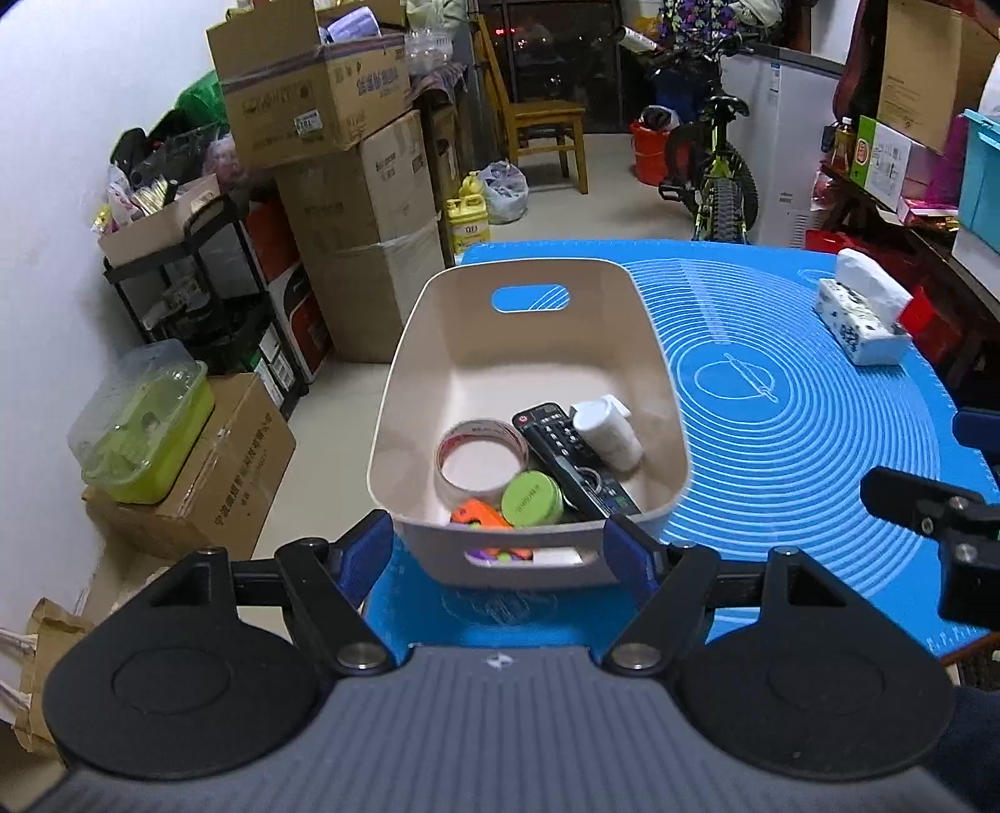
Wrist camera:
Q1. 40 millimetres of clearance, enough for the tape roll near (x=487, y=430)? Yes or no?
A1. no

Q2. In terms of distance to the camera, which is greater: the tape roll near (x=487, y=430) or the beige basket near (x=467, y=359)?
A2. the beige basket

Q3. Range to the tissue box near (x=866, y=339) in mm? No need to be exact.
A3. approximately 418 millimetres

